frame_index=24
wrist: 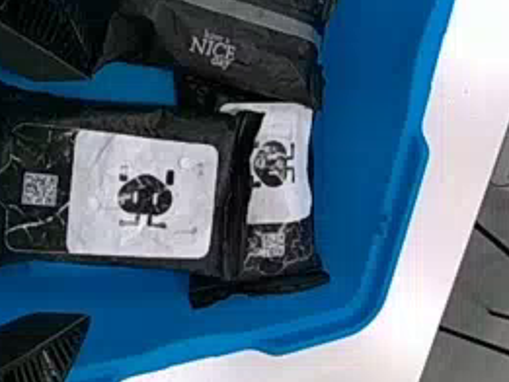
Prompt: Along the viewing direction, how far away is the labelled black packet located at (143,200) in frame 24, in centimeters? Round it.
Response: 20

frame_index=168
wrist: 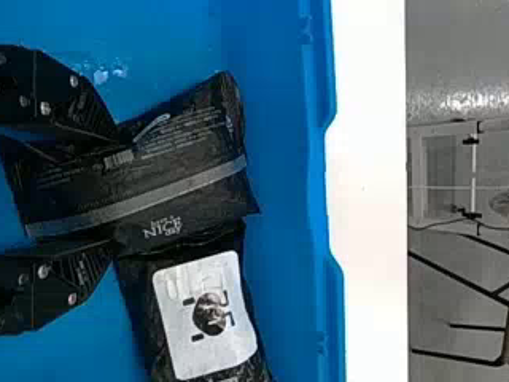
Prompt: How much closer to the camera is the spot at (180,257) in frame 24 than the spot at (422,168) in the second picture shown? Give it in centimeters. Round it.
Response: 85

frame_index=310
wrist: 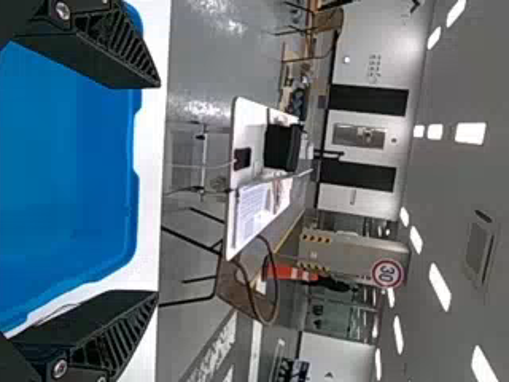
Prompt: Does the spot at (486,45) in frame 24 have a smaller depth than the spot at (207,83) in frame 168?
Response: Nope

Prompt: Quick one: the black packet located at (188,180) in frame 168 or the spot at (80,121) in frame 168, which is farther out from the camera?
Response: black packet located at (188,180) in frame 168

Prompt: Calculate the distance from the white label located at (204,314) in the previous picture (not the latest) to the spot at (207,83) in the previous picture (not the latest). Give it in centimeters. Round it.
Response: 13

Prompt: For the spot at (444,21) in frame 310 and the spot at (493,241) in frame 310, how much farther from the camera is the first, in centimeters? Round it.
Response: 375

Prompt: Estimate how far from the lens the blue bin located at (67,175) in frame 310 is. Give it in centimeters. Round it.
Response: 46

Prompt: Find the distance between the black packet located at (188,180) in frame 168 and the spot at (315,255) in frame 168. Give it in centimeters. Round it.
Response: 8

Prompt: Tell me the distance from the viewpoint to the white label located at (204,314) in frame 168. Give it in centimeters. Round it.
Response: 20

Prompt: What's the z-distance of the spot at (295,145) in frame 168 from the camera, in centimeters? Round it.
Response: 20

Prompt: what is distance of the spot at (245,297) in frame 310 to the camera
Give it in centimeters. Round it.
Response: 221

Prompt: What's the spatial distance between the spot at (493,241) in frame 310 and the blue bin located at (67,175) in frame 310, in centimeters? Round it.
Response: 422

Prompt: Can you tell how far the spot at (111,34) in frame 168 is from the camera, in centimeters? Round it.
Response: 19

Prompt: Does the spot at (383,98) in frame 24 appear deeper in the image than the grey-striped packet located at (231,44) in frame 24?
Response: Yep

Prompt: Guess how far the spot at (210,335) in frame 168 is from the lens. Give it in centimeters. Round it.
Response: 20

